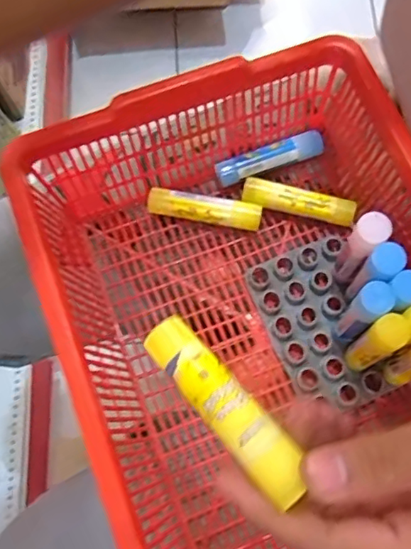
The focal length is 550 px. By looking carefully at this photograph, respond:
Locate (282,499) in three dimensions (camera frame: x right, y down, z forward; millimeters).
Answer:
(26, 77, 183)

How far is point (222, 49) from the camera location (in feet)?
3.694

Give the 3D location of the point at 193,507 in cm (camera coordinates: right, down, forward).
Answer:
(-0.8, 14.8, 34.3)

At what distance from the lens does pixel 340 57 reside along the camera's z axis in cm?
34.6

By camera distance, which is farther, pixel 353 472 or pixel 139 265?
pixel 139 265

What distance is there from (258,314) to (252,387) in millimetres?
51

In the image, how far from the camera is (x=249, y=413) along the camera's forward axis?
192mm

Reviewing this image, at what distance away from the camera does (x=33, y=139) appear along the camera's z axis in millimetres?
330

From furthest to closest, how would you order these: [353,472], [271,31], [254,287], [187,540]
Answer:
[271,31], [254,287], [187,540], [353,472]

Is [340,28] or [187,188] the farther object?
[340,28]

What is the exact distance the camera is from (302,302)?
37.1cm

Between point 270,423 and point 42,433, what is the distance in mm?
638

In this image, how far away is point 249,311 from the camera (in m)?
0.379

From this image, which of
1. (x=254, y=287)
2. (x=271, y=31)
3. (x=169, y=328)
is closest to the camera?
(x=169, y=328)

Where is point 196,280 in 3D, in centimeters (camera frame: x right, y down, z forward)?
(-0.6, 0.5, 38.4)

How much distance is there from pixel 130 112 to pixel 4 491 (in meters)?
0.642

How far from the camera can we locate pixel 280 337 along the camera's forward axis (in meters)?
0.365

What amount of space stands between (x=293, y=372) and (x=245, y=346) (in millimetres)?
36

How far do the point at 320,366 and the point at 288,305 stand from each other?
4.6cm

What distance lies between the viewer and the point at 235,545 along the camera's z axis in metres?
0.331

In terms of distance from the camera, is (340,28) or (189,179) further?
(340,28)

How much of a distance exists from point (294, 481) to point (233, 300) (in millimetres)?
206

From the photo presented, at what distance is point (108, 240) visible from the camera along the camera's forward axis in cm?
39.8
